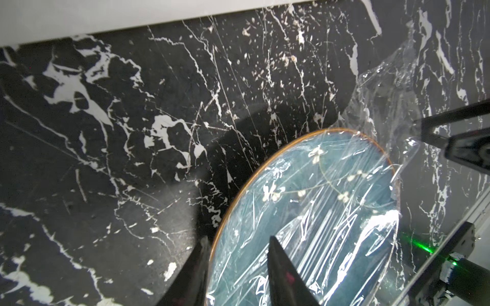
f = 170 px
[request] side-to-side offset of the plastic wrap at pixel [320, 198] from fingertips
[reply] Right by 0.078m
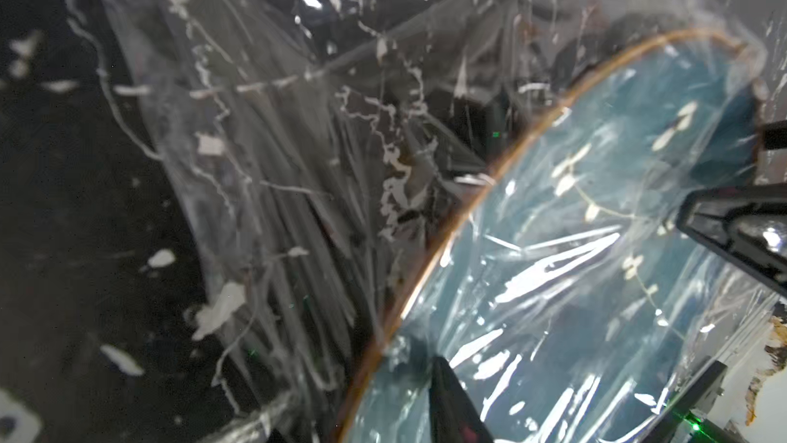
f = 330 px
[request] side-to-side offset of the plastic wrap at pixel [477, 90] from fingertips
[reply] Right by 0.027m
